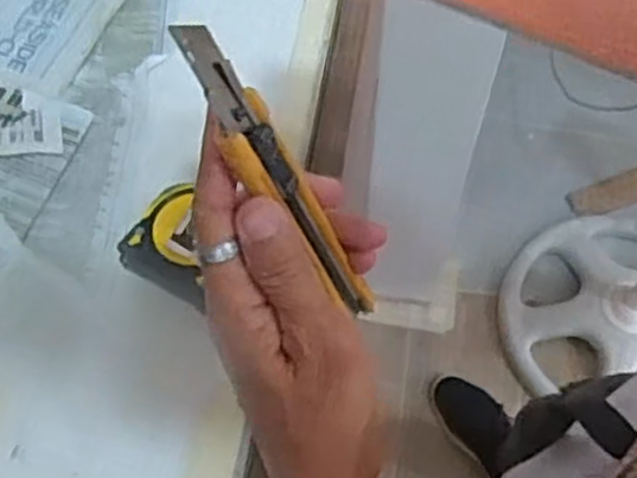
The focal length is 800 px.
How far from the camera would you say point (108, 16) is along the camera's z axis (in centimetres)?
57.7

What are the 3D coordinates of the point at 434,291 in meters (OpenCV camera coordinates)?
(0.218, 0.097, 1.507)

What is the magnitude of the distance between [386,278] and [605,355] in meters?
0.410

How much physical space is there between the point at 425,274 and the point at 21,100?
3.476ft

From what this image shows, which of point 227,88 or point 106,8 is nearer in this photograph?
point 227,88

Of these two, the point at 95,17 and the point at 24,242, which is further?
the point at 95,17

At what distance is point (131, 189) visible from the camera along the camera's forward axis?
1.684 feet

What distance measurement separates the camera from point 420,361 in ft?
4.828

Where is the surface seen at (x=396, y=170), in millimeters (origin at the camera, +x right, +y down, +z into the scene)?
(144, -127, 1477)

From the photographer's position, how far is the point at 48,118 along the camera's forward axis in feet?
1.753

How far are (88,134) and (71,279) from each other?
113 mm

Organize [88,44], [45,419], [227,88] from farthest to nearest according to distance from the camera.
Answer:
[88,44] > [45,419] > [227,88]

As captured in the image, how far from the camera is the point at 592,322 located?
1.406 meters

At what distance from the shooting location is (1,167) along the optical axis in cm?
50.6

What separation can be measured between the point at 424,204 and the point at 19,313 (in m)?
1.100

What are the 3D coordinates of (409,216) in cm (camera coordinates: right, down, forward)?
(17.0, -4.2, 149.8)

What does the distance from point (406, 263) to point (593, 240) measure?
353 mm

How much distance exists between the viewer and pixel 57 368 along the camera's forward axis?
1.501ft

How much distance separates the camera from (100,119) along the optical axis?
0.540m

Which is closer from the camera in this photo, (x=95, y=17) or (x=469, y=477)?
(x=95, y=17)

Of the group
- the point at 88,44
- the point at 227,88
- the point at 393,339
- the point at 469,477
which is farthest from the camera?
the point at 393,339

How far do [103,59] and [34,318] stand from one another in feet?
0.643

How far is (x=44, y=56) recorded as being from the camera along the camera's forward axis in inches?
22.09
